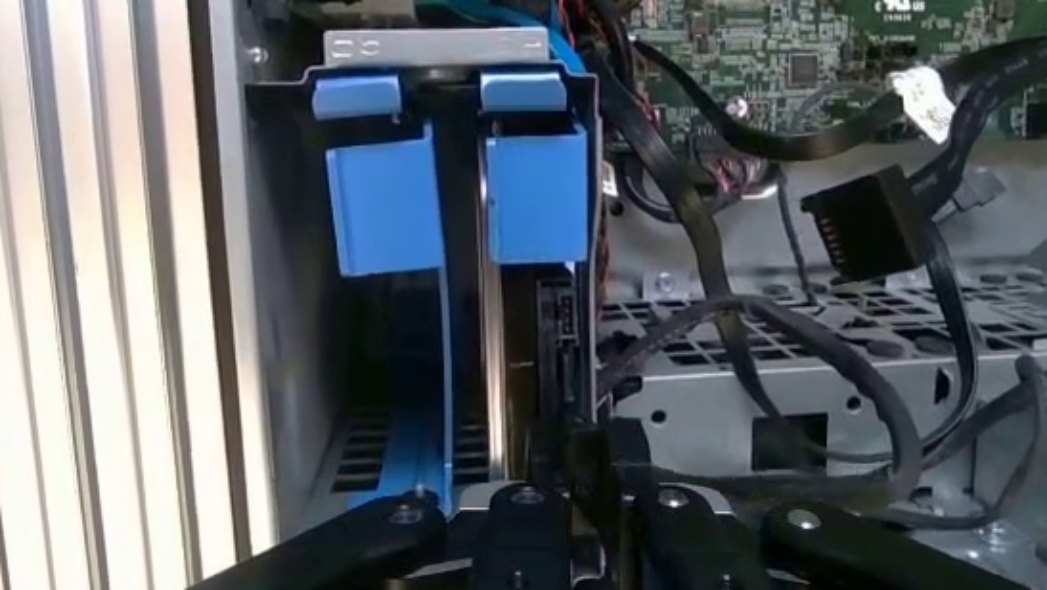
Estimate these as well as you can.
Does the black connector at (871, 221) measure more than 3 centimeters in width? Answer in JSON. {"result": false}
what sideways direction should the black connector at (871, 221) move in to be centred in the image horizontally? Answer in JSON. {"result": "left"}
